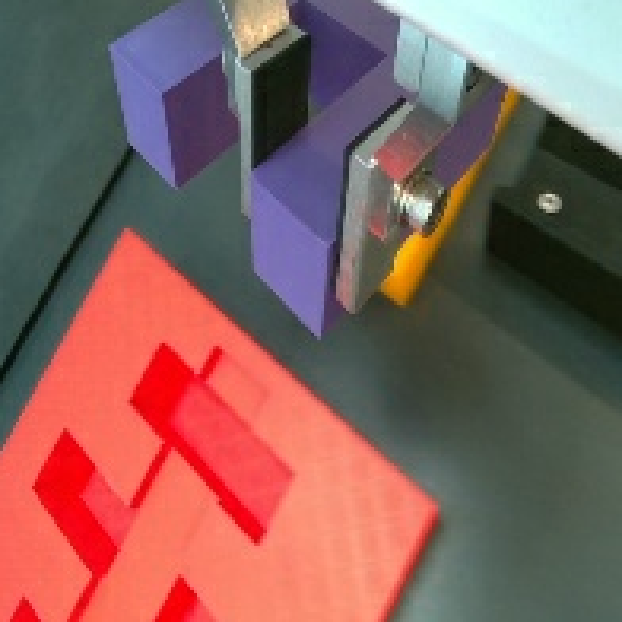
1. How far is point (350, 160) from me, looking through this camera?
about 4.4 in
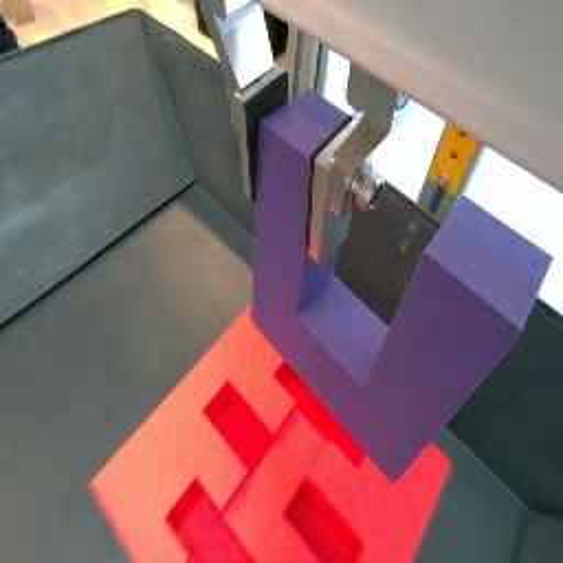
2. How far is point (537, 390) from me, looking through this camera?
about 12.5 in
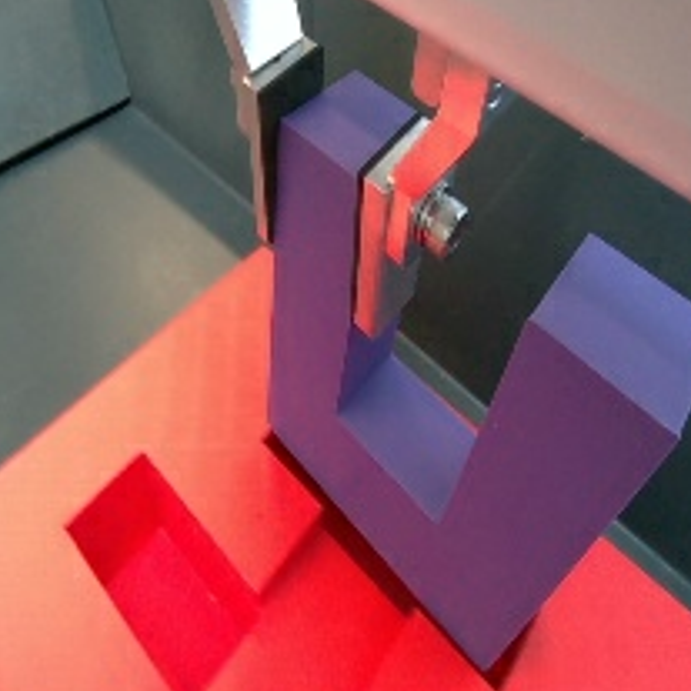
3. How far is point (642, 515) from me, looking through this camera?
about 10.1 in
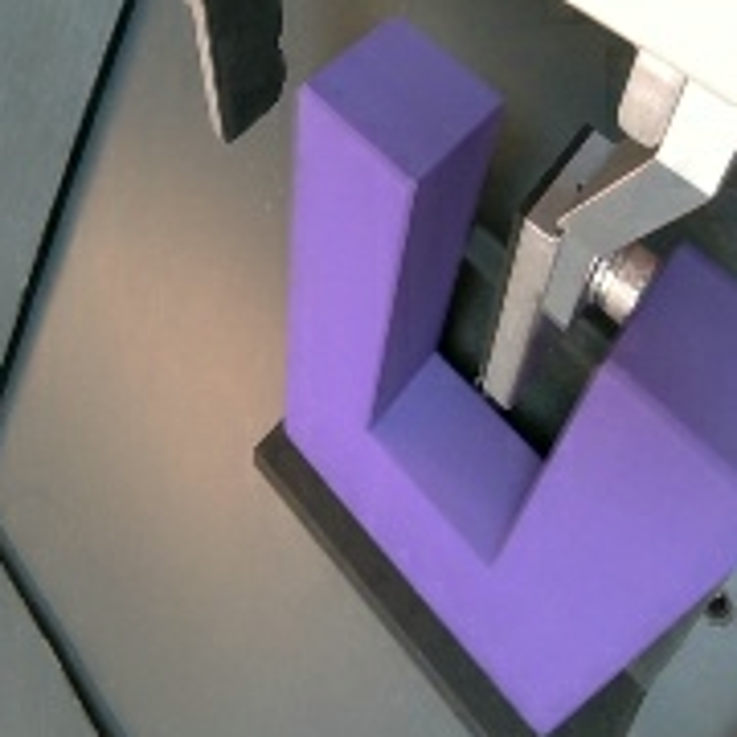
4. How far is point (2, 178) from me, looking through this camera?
about 10.6 in
